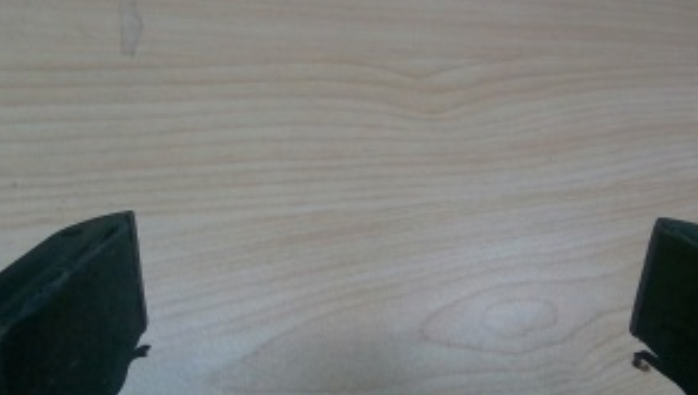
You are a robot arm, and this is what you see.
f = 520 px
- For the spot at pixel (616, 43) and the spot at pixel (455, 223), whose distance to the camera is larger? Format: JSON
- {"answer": "spot at pixel (616, 43)"}
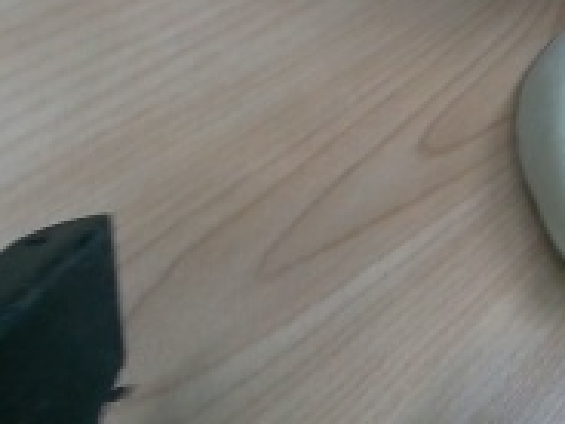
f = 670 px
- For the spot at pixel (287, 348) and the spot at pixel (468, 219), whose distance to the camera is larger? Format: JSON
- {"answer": "spot at pixel (468, 219)"}
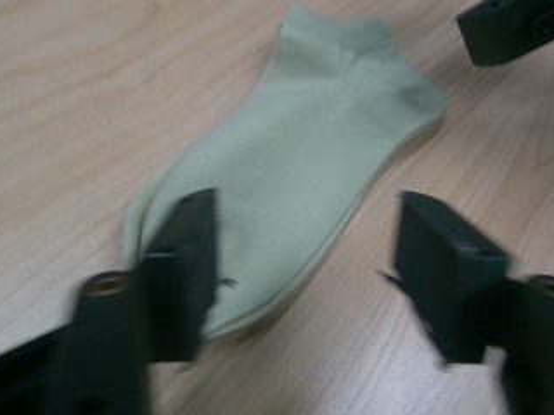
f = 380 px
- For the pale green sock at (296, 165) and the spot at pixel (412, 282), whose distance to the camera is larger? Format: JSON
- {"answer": "pale green sock at (296, 165)"}
